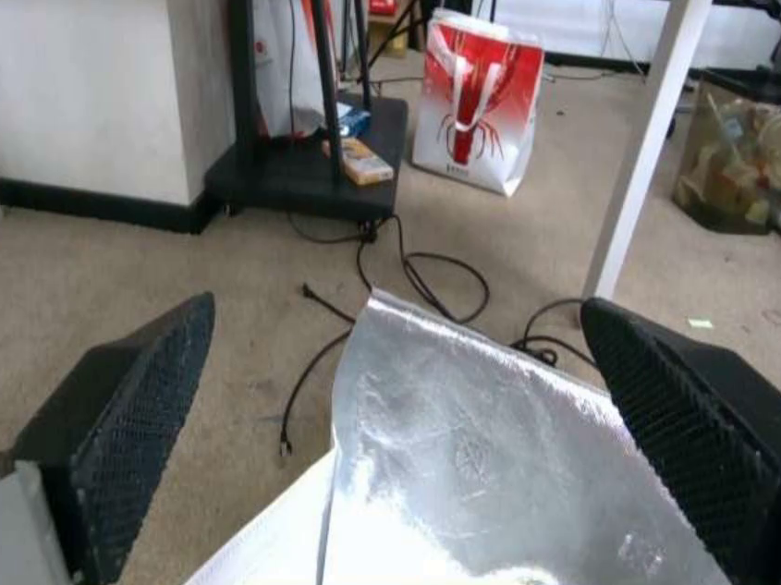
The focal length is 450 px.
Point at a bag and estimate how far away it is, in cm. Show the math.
Location: (475, 130)
Edges: (421, 95), (534, 110)
Size in the image = sqrt((534 - 421)**2 + (110 - 95)**2) = 114 px
Actual size ~ 29.4 cm
Depth = focal length * actual size / size in the image = 450 * 29.4 / 114 = 116.1 cm
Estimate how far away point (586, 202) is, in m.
1.239
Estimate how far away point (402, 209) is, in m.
1.113
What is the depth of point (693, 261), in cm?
101.7
